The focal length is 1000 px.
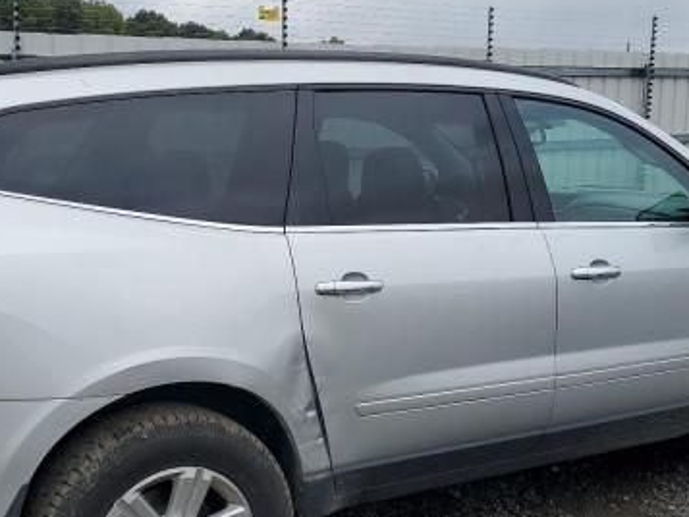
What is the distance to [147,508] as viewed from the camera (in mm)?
2589

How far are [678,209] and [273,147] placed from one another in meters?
1.74

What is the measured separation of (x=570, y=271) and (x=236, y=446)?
4.44 feet

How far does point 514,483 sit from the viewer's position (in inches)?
167

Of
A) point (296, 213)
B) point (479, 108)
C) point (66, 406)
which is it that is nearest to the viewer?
point (66, 406)

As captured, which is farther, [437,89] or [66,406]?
[437,89]

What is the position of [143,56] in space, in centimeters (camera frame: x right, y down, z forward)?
(-59, -59, 296)

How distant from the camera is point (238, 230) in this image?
2.80m

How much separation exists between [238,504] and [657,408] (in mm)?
1811

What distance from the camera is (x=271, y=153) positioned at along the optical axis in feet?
9.77

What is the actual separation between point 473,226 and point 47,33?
6713 mm

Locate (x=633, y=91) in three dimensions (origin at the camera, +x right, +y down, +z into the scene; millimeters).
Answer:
(3826, -2201, 13606)

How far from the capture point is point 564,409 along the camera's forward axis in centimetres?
348

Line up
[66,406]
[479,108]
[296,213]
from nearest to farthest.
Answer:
[66,406], [296,213], [479,108]

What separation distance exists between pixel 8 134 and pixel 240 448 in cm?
103

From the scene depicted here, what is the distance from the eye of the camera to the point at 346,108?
3.18m

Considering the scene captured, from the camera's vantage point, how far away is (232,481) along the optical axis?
2.71 metres

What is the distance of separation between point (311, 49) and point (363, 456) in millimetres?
1366

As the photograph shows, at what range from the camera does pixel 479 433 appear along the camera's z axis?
10.8 ft

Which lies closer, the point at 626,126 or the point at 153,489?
the point at 153,489

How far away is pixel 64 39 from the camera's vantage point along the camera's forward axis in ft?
29.2

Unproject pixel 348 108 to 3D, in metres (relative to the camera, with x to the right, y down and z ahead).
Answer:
(0.01, -0.47, 3.19)

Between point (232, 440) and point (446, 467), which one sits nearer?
point (232, 440)
